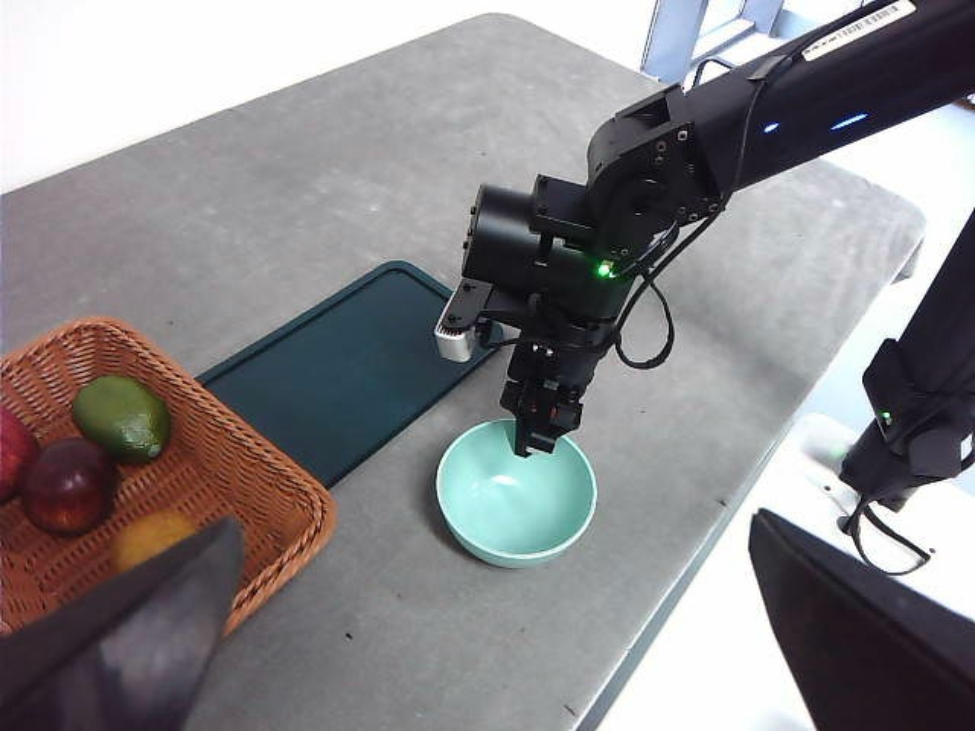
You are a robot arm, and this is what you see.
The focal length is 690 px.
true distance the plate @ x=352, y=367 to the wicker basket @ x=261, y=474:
163 millimeters.
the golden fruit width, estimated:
51 millimeters.
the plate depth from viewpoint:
642 millimeters.
